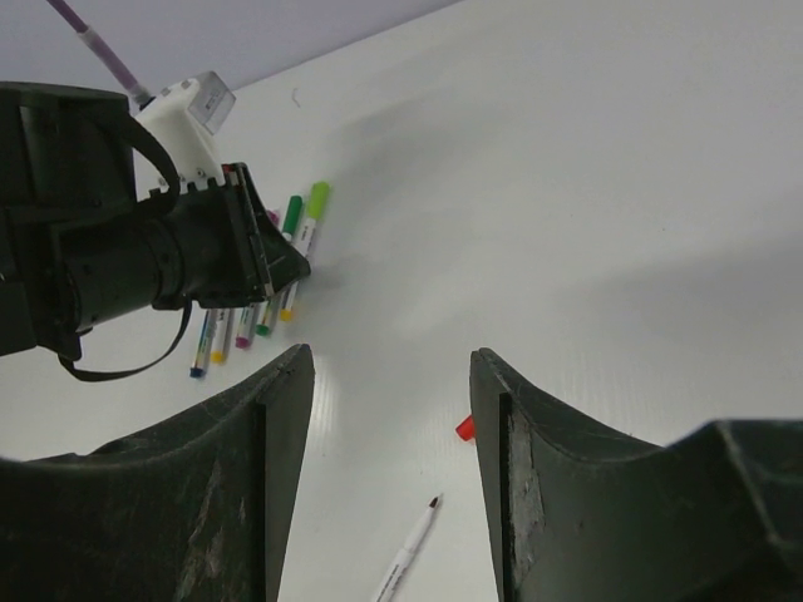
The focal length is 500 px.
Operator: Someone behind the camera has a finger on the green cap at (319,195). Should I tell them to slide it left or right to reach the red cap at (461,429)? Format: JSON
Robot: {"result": "right"}
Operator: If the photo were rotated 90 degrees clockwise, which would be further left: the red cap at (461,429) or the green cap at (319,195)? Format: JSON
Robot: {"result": "the red cap"}
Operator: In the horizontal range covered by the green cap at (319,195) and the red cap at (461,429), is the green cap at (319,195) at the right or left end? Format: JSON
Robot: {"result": "left"}
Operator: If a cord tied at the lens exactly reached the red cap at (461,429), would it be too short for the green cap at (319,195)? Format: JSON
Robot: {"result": "yes"}
